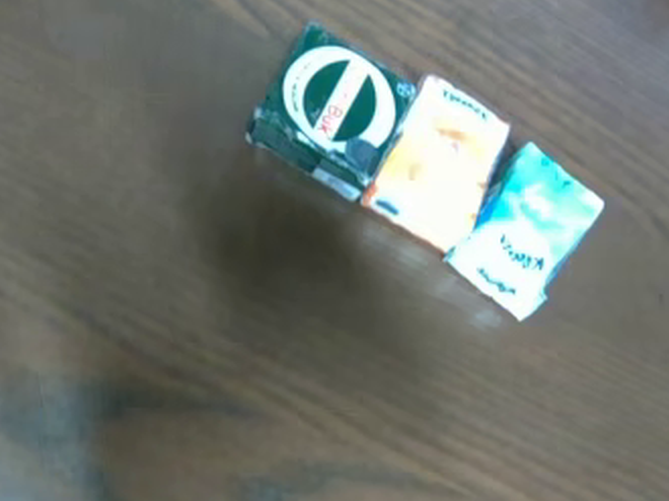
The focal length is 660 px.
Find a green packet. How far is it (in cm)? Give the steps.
Position in the image: (327, 116)
Edge pixels: (301, 166), (366, 54)
Apparent size = √((366 − 301)² + (166 − 54)²) = 129 px
Physical size ≈ 6.5 cm
Depth = focal length × physical size / apparent size = 660 × 6.5 / 129 = 33.3 cm
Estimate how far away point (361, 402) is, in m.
0.30
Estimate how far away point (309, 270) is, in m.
0.31
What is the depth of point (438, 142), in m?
0.31
